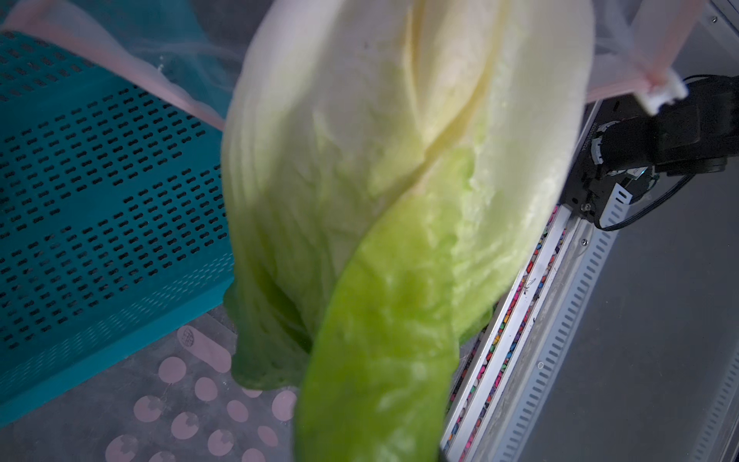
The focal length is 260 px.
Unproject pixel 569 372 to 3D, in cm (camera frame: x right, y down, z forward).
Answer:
(30.0, 20.7, 39.5)

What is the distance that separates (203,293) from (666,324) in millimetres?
660

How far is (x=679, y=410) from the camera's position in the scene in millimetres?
443

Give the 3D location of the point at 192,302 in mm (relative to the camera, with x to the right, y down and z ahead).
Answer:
(-130, 50, 186)

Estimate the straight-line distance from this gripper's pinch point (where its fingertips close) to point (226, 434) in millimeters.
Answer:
312

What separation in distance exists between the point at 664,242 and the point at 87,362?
71.0 centimetres

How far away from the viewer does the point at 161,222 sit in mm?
272

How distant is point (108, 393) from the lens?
0.27 m

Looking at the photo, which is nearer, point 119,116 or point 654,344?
point 119,116

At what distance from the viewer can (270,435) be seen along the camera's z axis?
305 mm

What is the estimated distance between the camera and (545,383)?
1.271 ft

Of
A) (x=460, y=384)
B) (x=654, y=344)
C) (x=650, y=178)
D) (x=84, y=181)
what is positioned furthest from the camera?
(x=654, y=344)

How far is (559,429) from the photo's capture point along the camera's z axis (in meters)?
0.40

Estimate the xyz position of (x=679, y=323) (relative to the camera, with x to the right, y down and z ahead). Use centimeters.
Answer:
(51.2, 15.1, 43.2)

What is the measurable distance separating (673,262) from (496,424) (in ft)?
1.25

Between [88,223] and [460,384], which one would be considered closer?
[88,223]

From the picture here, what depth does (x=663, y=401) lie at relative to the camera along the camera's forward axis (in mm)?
435

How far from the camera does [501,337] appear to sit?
0.37 metres

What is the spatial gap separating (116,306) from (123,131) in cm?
16.7

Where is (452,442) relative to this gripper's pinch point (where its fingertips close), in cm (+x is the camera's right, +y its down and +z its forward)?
(11.1, 23.0, 26.7)

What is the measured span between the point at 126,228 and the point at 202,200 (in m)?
0.08

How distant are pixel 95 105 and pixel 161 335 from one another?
0.766 ft

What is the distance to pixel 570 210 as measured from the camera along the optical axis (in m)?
0.38

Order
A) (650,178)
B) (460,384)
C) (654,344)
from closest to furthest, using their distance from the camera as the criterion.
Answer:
1. (460,384)
2. (650,178)
3. (654,344)

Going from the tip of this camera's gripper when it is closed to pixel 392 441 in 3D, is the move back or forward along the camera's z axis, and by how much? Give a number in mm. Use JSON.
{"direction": "back", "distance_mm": 48}

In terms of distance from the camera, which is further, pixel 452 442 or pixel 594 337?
pixel 594 337

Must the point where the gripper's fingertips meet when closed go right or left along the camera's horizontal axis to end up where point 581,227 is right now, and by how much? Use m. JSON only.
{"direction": "right", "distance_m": 0.309}
